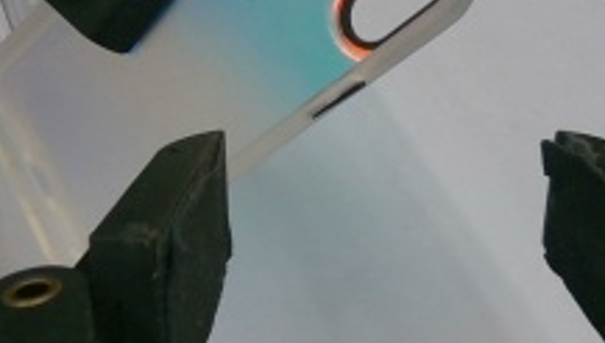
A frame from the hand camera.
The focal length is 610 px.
Looking at the spot at x=386, y=143 and the spot at x=422, y=29, what sits nearer the lens is the spot at x=422, y=29.
Measured from the camera, the spot at x=441, y=310 is 11 inches away.
The spot at x=439, y=115 sits 13 inches from the camera.
Of the spot at x=369, y=221 and the spot at x=151, y=93, the one nearer the lens is the spot at x=151, y=93.
